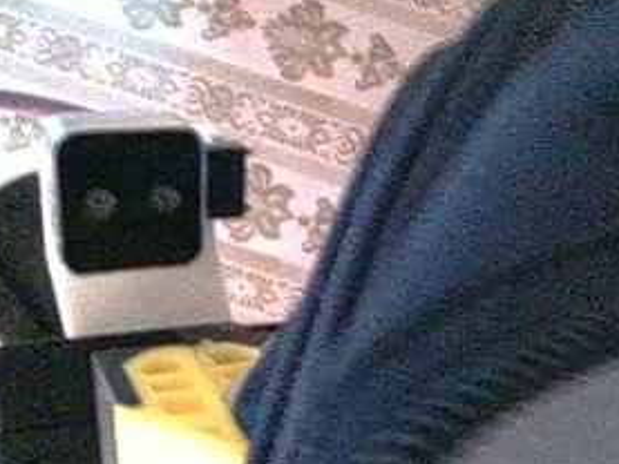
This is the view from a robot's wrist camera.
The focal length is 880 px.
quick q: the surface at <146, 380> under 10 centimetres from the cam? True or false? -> False
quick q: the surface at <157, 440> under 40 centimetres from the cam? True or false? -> True
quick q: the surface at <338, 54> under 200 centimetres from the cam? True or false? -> True
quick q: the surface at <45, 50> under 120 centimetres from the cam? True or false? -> True
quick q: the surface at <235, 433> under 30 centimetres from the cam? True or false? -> True
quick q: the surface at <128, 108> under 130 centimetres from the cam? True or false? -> True
